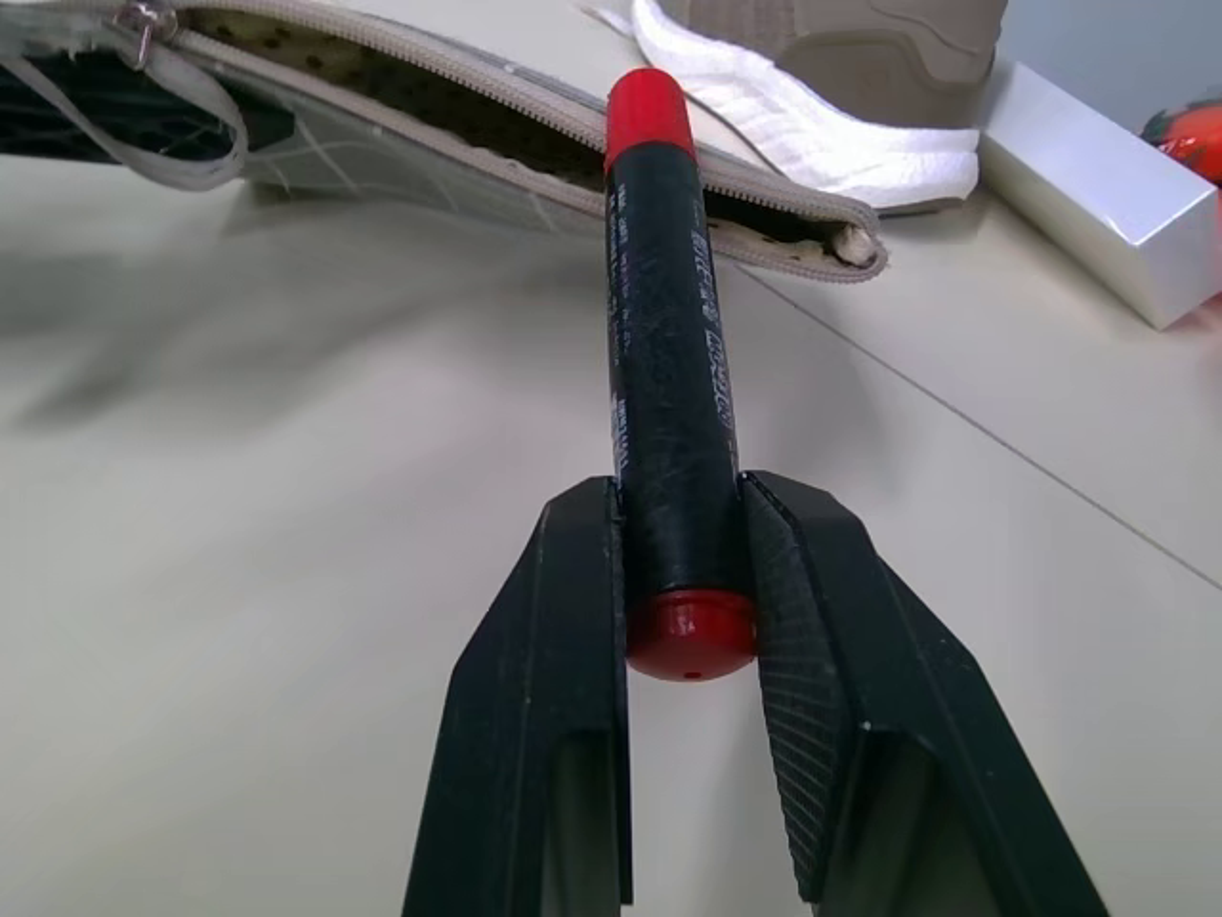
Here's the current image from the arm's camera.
Measured side to side, is the red marker larger than 0.03 meters?
A: Yes
B: No
B: No

